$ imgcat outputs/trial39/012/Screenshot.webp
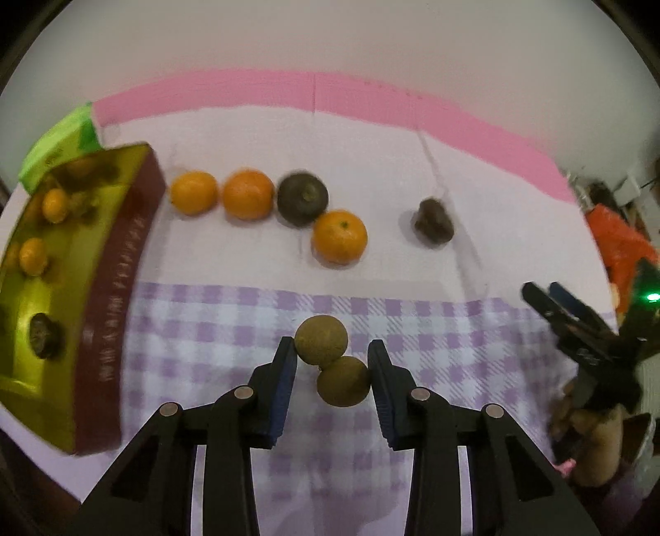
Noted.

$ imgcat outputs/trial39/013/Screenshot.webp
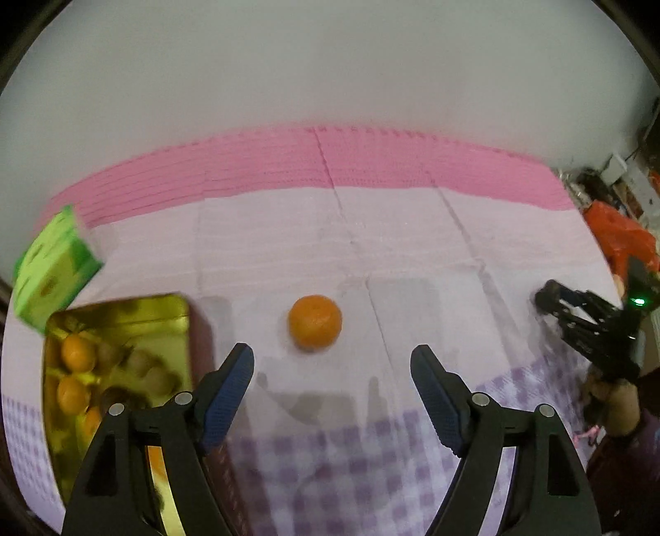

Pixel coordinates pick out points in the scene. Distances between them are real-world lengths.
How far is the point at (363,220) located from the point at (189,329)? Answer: 19.8 centimetres.
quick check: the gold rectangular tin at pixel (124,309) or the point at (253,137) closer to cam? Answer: The gold rectangular tin at pixel (124,309).
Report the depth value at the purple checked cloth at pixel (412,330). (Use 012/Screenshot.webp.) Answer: 17.6 centimetres.
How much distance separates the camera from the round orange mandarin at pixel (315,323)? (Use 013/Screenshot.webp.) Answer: 17.4 centimetres.
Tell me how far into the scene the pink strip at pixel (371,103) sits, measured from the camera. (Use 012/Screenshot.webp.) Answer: 31.1 centimetres.
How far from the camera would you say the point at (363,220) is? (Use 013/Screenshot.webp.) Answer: 26.3 centimetres.
